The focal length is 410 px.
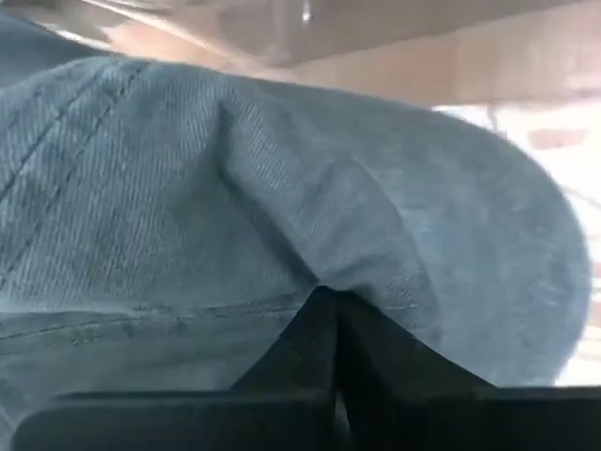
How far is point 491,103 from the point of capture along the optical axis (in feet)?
0.503

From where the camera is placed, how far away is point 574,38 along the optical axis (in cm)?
14.3

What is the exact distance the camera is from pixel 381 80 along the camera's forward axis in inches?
6.66

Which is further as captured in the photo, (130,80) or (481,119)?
(481,119)

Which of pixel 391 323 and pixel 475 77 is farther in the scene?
pixel 475 77

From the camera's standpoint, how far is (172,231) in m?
0.100

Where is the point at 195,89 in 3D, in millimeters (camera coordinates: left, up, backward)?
(26, 34, -101)

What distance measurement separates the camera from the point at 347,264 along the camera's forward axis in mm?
102

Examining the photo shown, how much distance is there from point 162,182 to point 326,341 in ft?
0.182

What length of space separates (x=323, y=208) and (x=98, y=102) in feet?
0.196

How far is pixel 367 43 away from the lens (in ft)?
0.561

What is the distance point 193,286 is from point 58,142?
0.047 metres

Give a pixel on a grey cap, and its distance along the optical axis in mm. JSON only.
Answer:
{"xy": [200, 188], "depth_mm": 102}

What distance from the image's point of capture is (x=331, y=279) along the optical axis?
0.103m

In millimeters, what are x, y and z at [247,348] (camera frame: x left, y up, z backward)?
(14, -33, -107)

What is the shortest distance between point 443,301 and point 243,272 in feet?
0.185

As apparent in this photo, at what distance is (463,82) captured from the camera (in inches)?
6.18

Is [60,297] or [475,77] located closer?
[60,297]
